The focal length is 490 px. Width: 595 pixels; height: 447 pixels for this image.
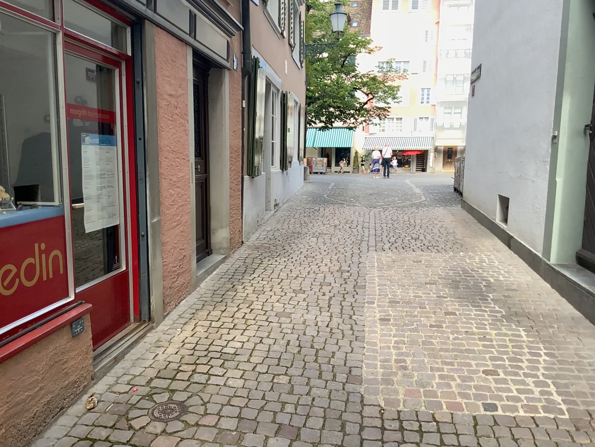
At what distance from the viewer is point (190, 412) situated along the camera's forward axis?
252cm

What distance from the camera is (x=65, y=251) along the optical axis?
8.79 ft

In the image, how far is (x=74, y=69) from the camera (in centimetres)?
346

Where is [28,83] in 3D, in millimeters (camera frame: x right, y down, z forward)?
(-1849, -976, 3453)

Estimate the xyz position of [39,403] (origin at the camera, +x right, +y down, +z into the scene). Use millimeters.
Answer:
(-1172, 828, 2289)

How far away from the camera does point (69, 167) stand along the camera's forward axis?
2699mm

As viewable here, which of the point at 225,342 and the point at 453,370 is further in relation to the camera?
the point at 225,342

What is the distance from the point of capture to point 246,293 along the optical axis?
4352mm

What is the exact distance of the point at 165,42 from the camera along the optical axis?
3.65 m

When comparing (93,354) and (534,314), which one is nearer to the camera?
(93,354)

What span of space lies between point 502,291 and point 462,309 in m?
0.72

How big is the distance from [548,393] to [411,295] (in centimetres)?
170

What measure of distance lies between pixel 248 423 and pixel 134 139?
6.58 feet

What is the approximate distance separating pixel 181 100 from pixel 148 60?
1.75 feet

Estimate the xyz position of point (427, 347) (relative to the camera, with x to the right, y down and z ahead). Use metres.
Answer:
(0.91, 0.83, 3.33)

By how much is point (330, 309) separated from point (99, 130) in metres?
2.19

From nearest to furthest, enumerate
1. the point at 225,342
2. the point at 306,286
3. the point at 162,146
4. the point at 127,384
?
1. the point at 127,384
2. the point at 225,342
3. the point at 162,146
4. the point at 306,286

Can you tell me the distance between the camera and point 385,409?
2609 millimetres

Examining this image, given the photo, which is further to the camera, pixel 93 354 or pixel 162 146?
pixel 162 146

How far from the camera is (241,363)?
3072 millimetres

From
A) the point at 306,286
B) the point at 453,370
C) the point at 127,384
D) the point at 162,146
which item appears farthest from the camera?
the point at 306,286

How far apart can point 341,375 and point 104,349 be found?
1.49 metres

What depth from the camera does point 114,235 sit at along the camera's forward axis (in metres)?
3.49
